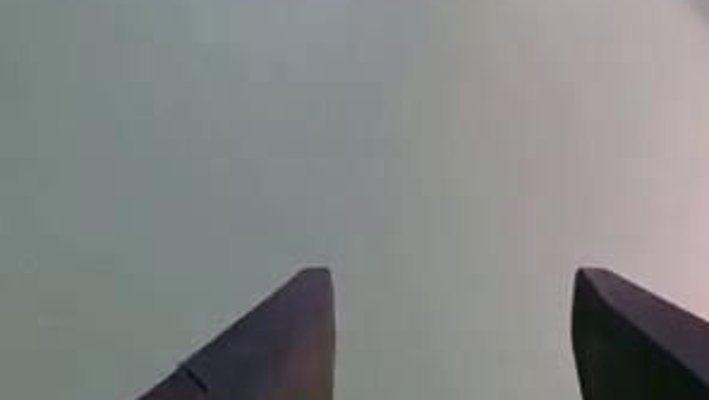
Operator: What's the as-the-crow-flies distance from point (350,386) to point (274,111)? Give it in millimetres.
Robot: About 119 mm.
Operator: If I'm looking through this camera, how far away is point (144,259)? Give it in millimetres.
Robot: About 281 mm.
Operator: Could you check if point (506,120) is closer to the camera than 670 mm?
Robot: Yes.
Operator: Please tell me the depth of point (286,166) as seen from the camera. Give it in millimetres.
Robot: About 320 mm.
